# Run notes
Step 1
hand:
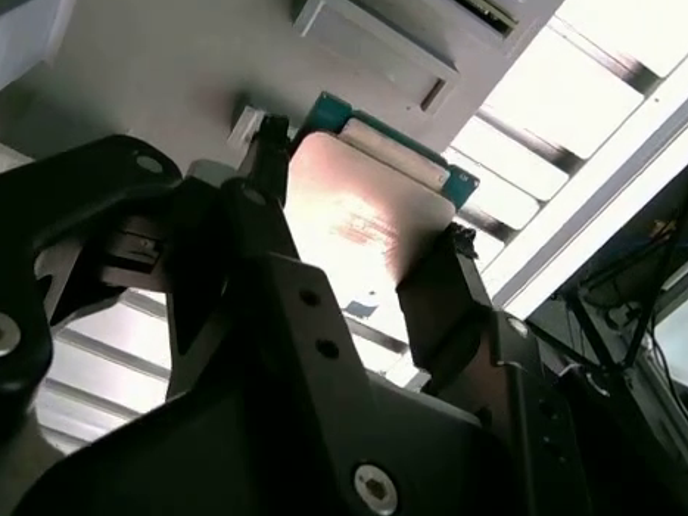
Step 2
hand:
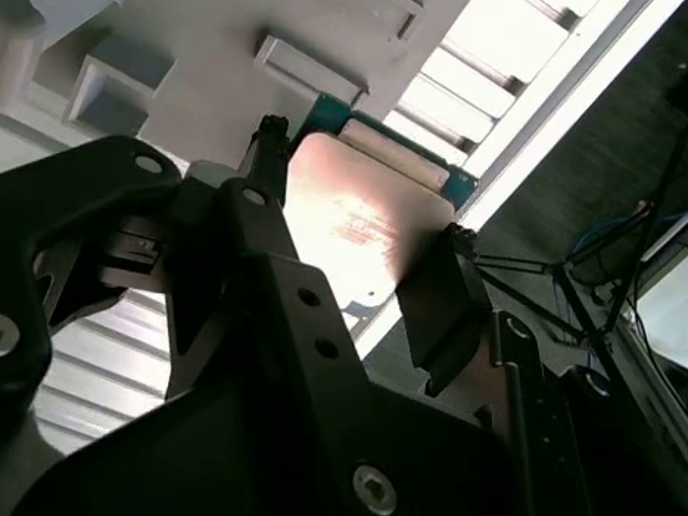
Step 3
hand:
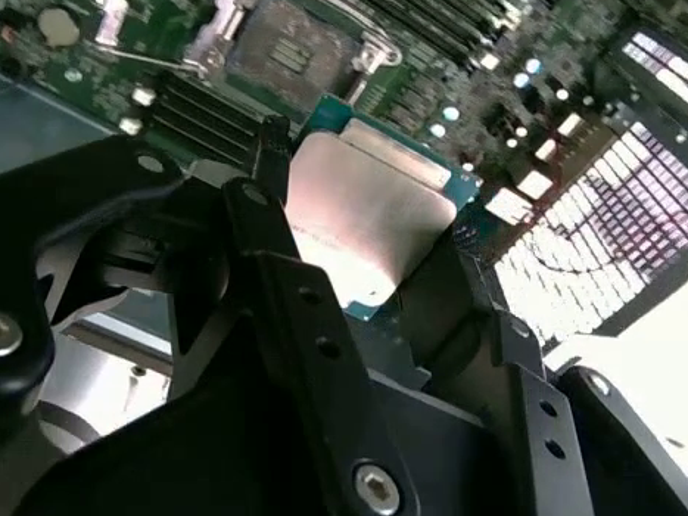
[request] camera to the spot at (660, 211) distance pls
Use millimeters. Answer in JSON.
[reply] {"estimate_mm": 258}
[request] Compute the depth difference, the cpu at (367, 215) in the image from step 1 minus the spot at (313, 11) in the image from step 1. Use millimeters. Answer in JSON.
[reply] {"estimate_mm": -41}
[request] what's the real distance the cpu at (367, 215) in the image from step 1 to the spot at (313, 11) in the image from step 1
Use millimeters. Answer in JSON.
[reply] {"estimate_mm": 81}
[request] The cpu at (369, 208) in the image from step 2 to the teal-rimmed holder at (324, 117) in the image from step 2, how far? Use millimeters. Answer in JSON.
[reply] {"estimate_mm": 25}
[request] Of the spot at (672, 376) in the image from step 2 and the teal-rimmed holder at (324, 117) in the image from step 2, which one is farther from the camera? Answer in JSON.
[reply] {"estimate": "spot at (672, 376) in the image from step 2"}
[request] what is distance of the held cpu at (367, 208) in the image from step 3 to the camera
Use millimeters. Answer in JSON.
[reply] {"estimate_mm": 143}
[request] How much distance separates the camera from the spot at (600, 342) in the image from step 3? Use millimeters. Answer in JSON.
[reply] {"estimate_mm": 251}
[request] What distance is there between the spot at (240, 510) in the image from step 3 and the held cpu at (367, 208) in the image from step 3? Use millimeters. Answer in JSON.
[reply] {"estimate_mm": 91}
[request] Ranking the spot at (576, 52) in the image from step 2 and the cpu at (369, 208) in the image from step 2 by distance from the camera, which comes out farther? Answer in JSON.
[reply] {"estimate": "spot at (576, 52) in the image from step 2"}
